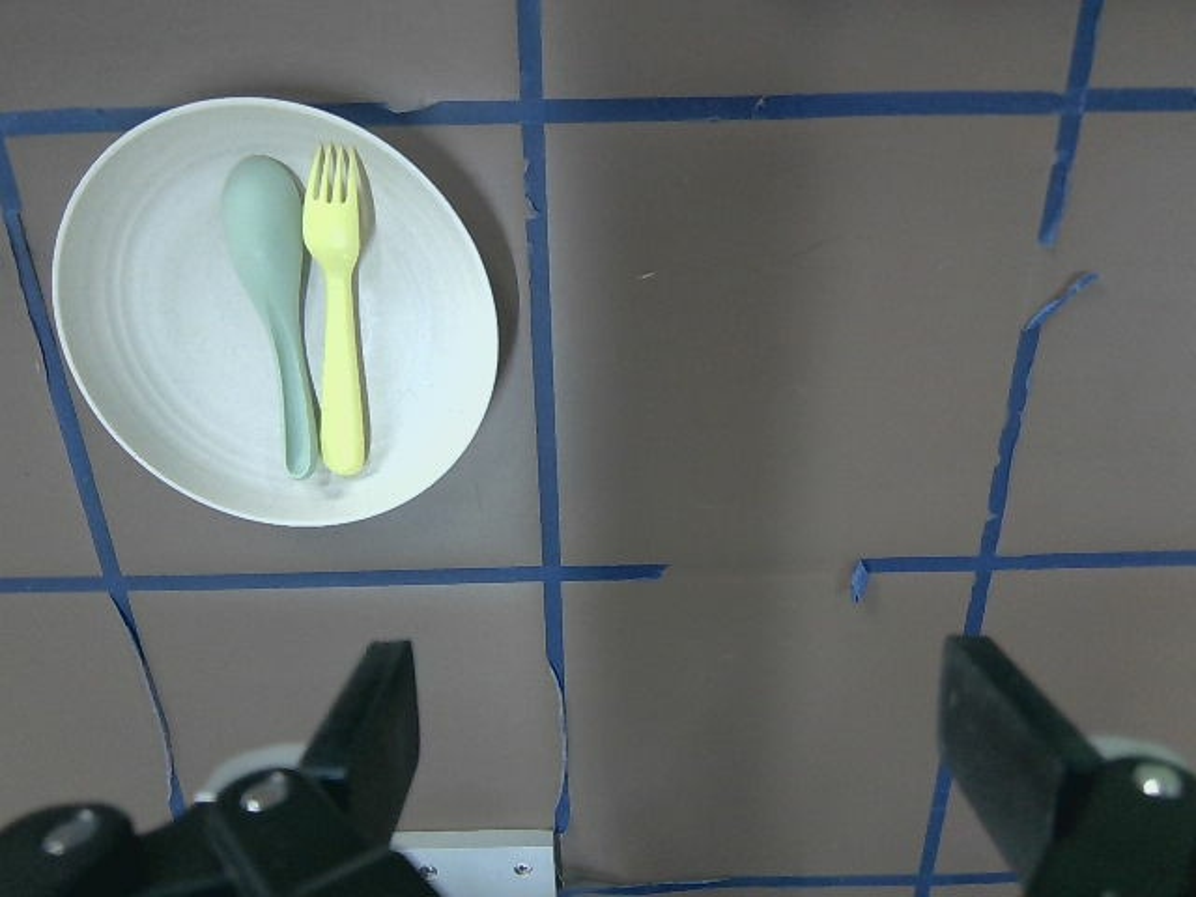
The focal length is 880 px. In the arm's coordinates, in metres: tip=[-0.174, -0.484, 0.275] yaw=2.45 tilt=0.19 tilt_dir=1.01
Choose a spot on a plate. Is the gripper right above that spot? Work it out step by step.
Plate: at (163, 341)
Going straight down, the gripper lands at: (634, 301)
Error right in the picture ≈ -0.226 m
Error up in the picture ≈ -0.012 m
Picture right, in the arm's axes = (cos(yaw), sin(yaw)) = (cos(2.45), sin(2.45)) = (-0.770, 0.638)
Picture up, in the arm's axes = (-sin(yaw), cos(yaw)) = (-0.638, -0.770)
Move = error right × picture right + error up × picture up = -0.226 × (-0.770, 0.638) + (-0.012) × (-0.638, -0.770) = (0.182, -0.135) m
New position = tip + move = (-0.174, -0.484) + (0.182, -0.135) = (0.008, -0.619) m
Length of the move = √(0.182² + (-0.135)²) = 0.227 m
Lined up (within 0.02 m)? 0.227 ≥ 0.02, so no
